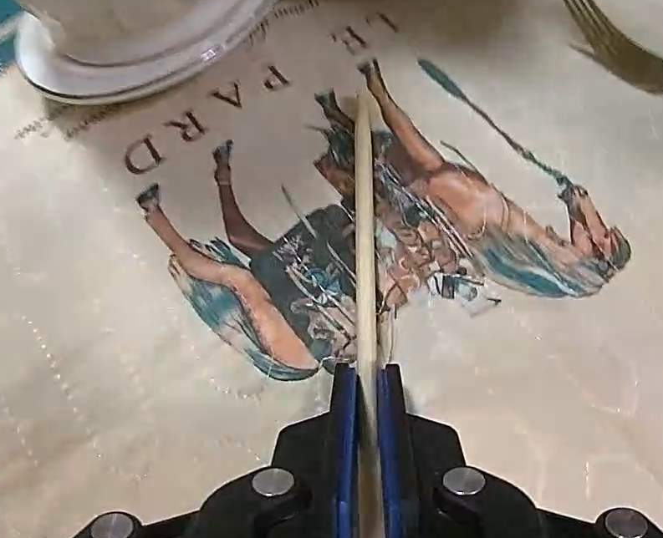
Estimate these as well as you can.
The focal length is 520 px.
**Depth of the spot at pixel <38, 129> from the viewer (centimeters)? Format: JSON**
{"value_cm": 16.1}

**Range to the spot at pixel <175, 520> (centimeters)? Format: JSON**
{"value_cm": 7.6}

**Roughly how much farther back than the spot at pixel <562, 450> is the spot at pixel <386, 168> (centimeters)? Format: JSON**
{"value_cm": 3.4}

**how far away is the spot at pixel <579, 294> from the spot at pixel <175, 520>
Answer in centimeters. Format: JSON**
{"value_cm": 11.9}

